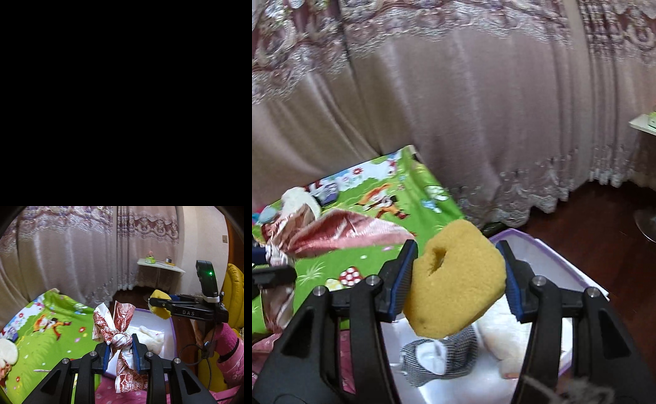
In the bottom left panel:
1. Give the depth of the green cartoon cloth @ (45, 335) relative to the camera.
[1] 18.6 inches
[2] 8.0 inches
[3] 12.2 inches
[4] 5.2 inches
3
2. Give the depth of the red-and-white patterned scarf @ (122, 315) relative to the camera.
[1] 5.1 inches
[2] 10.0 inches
1
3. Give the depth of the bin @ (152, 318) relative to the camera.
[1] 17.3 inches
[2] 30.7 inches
1
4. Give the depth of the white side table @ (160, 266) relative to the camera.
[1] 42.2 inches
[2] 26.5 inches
1
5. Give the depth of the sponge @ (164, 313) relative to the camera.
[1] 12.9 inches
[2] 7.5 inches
2
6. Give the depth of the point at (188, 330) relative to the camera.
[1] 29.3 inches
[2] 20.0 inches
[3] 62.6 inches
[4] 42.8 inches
4
